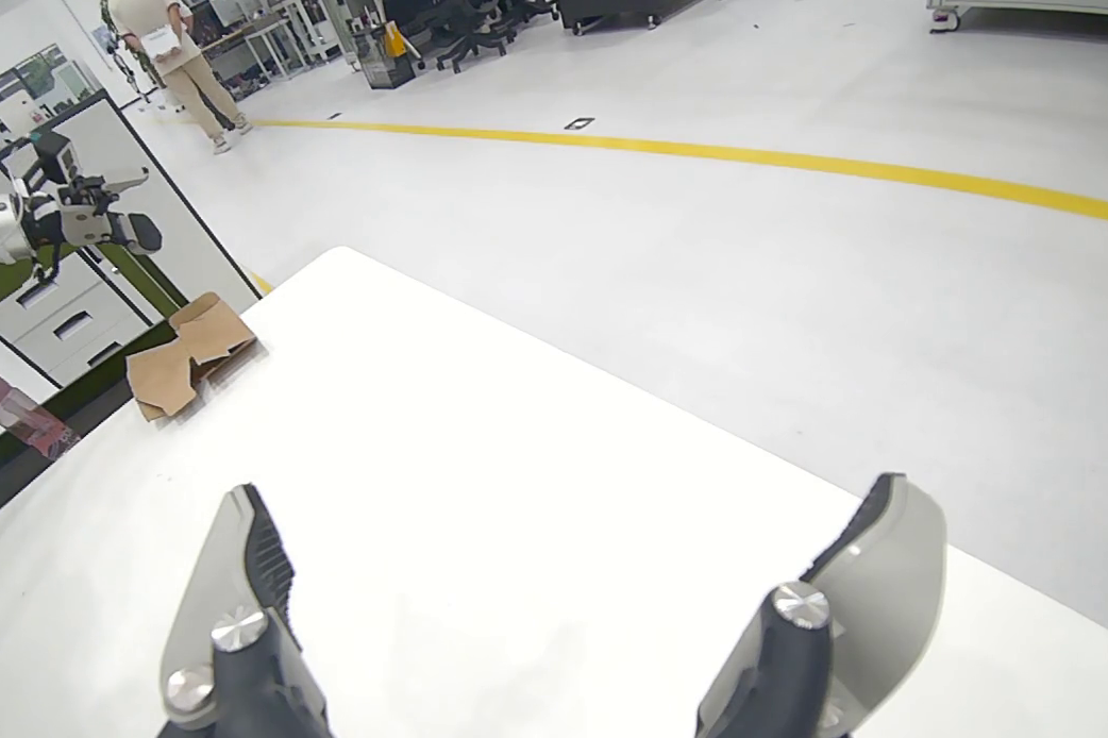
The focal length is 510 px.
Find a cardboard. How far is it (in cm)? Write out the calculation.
Position in the image: (163, 374)
Edge pixels: (137, 401), (232, 310)
Span in pixels = √((232 - 137)² + (401 - 310)²) = 132 px
Physical span ≈ 15.2 cm
Distance = focal length × physical span / span in pixels = 510 × 15.2 / 132 = 58.7 cm
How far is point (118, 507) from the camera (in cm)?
49.1
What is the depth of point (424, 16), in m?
3.191
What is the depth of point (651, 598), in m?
0.290
